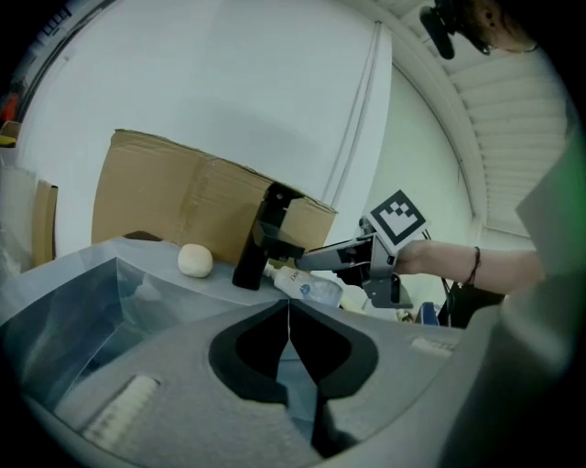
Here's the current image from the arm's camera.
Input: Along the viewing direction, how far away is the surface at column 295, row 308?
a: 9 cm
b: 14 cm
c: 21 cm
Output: a
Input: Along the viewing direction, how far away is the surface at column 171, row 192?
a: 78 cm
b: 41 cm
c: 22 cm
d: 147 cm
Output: c
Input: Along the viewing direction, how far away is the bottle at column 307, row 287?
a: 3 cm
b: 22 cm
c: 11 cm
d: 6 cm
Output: b
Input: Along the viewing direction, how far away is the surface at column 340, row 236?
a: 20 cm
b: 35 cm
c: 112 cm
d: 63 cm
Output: b
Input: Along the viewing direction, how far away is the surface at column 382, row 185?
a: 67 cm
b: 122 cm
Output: a
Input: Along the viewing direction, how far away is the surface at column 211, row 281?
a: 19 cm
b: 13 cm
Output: a
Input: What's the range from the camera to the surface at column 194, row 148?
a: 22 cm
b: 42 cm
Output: a
